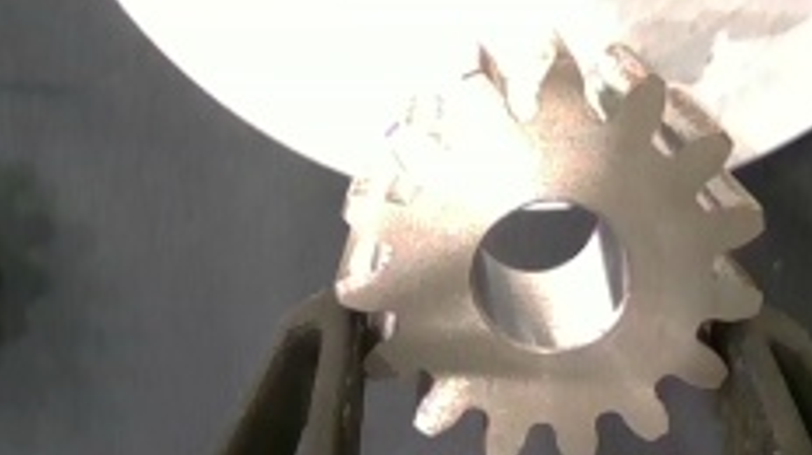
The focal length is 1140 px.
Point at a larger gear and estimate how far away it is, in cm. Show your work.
Position in the image: (547, 344)
Opposite edges: (423, 372), (709, 120)
Apparent span = √((709 - 423)² + (372 - 120)²) = 381 px
Actual span ≈ 3.7 cm
Distance = focal length × actual span / apparent span = 1140 × 3.7 / 381 = 11.1 cm
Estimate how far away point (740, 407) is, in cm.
11.0
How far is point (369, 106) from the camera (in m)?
0.162
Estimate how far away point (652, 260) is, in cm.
11.0
